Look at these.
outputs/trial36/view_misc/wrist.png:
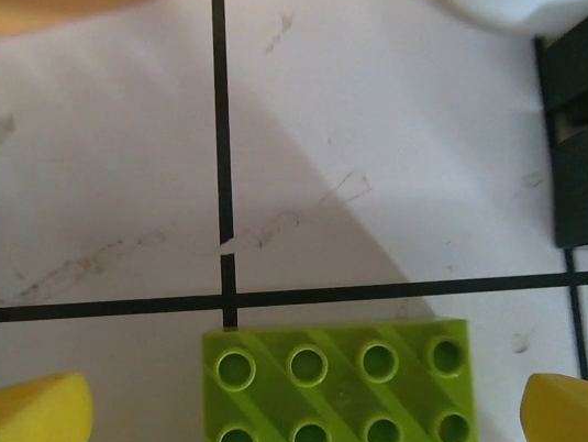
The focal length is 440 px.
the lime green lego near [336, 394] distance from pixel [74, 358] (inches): 2.8
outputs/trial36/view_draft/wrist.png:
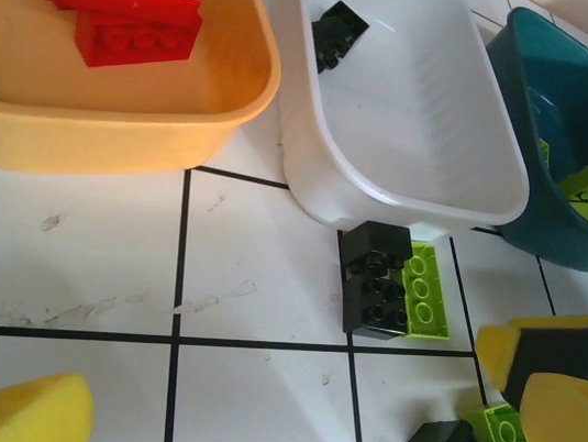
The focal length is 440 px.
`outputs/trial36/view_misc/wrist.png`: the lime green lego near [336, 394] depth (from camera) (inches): 3.8
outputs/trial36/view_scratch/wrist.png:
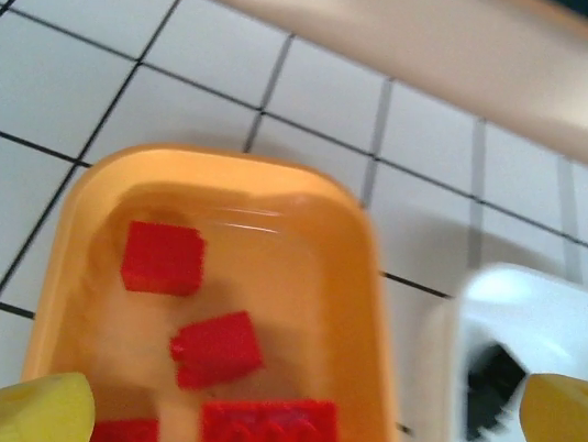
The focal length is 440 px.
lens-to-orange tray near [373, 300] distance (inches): 9.1
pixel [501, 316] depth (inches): 12.3
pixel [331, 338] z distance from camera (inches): 10.5
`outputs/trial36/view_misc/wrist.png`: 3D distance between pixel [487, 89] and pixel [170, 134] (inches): 3.8
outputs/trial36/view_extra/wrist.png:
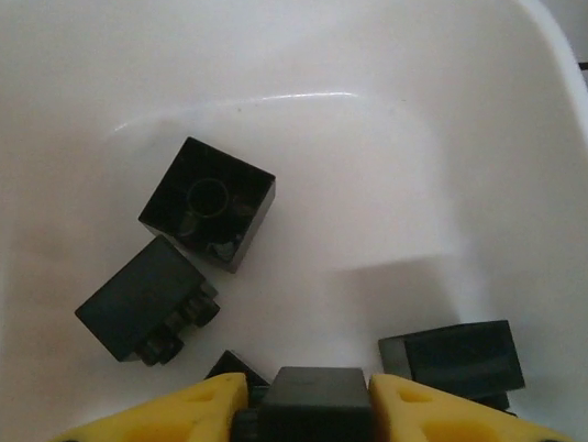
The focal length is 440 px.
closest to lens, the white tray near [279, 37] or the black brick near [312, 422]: black brick
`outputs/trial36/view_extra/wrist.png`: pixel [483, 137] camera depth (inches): 5.5
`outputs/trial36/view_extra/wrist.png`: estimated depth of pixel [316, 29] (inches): 5.7
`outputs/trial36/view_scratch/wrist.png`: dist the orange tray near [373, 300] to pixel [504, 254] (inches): 7.2
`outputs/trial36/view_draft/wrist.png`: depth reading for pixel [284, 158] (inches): 10.8
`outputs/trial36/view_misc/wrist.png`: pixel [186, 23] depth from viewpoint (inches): 5.2
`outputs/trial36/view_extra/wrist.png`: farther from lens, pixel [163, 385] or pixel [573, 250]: pixel [163, 385]
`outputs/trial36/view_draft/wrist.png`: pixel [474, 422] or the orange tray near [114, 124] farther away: pixel [474, 422]
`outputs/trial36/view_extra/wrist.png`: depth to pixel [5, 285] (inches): 4.7
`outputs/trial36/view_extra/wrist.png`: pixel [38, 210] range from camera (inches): 5.4
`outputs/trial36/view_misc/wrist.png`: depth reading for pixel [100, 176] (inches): 4.9
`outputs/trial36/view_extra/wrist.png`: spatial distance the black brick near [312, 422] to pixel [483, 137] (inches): 4.3
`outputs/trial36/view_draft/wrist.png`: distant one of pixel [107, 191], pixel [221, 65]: pixel [221, 65]
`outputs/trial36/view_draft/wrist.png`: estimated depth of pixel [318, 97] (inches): 9.0
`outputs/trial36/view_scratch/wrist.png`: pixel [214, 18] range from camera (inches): 15.0
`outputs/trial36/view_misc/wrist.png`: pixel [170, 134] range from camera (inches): 5.0
